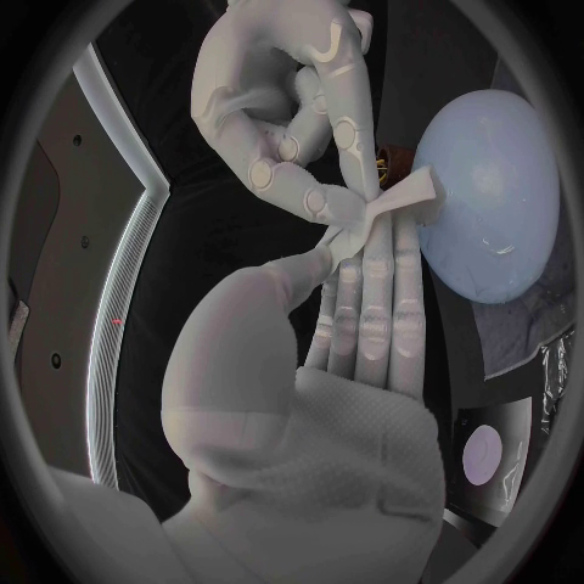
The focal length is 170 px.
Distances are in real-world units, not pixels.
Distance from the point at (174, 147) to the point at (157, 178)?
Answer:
About 26 centimeters
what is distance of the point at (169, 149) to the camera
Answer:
About 84 centimeters
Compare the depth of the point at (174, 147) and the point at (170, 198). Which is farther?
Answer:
The point at (170, 198)
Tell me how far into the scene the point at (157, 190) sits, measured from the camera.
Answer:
About 94 centimeters
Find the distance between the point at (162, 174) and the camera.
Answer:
About 95 centimeters
